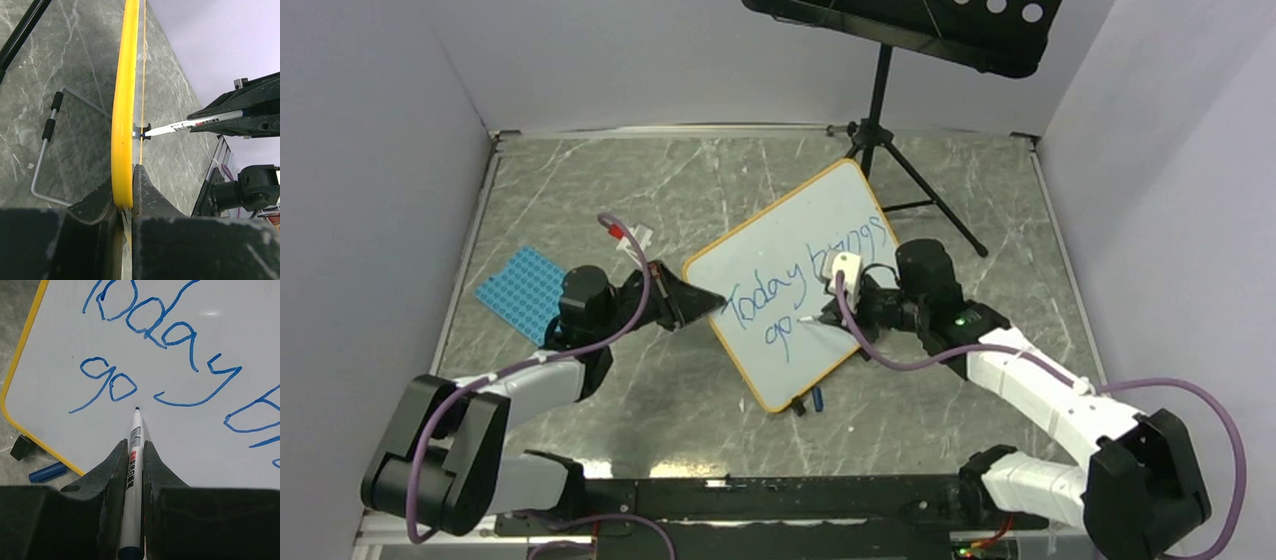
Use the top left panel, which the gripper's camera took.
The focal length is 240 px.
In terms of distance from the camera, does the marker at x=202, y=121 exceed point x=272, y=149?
no
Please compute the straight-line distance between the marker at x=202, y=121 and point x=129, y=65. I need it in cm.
20.3
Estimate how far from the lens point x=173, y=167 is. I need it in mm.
489
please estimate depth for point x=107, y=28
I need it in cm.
46.4
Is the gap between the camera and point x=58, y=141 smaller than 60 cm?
yes
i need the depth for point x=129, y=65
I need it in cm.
9.0
